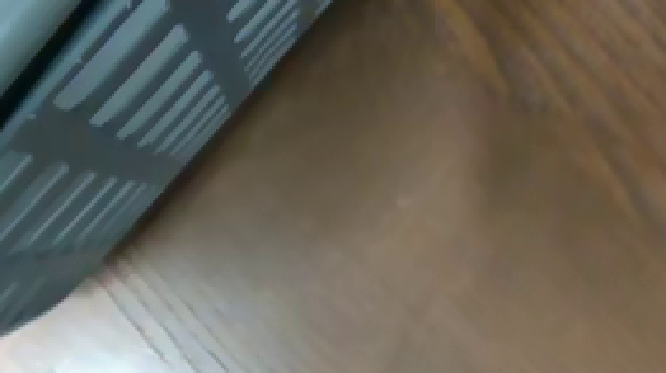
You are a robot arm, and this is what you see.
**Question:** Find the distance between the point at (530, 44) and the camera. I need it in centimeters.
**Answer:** 35.5

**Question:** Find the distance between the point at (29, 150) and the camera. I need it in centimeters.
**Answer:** 14.6

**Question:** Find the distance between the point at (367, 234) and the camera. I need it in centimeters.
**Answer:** 34.8

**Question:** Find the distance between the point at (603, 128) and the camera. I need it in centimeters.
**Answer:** 35.2

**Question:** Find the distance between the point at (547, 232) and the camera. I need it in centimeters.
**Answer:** 34.8

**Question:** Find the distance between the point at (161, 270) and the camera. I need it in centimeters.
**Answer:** 34.8

